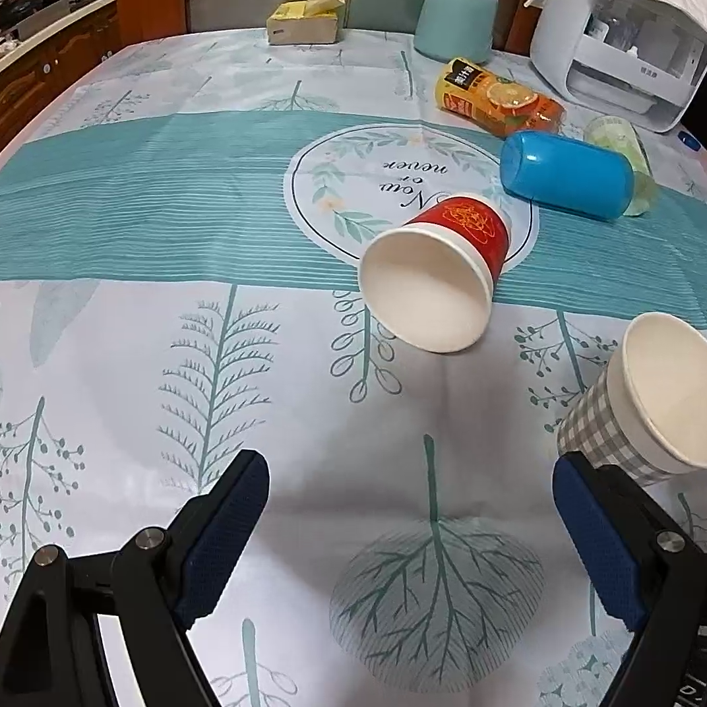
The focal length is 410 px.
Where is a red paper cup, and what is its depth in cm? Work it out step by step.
Pixel: (428, 274)
Edge pixels: (366, 248), (494, 284)
Size in pixels = sqrt((494 - 366)^2 + (284 - 248)^2) = 133 px
Physical size: about 6.5 cm
Distance from the camera = focal length * physical size / size in pixels = 410 * 6.5 / 133 = 20.0 cm
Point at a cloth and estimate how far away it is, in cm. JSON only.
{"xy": [175, 313], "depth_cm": 21.0}
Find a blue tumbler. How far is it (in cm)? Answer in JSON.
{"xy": [553, 170], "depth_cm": 27.8}
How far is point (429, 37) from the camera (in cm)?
45.5
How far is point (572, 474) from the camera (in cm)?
10.0
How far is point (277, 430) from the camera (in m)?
0.188
